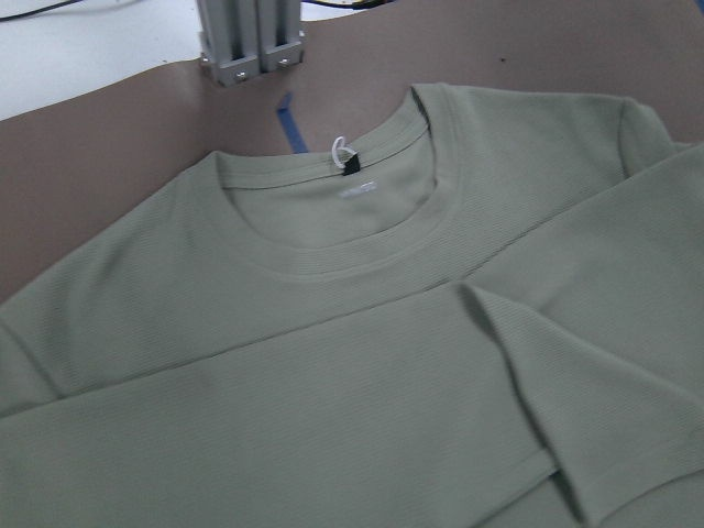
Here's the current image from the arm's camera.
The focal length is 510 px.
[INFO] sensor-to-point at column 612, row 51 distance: 0.43 m
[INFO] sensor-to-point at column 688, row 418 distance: 0.35 m
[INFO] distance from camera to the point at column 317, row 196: 0.36 m
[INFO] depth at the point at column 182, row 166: 0.35 m
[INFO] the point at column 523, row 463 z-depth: 0.32 m
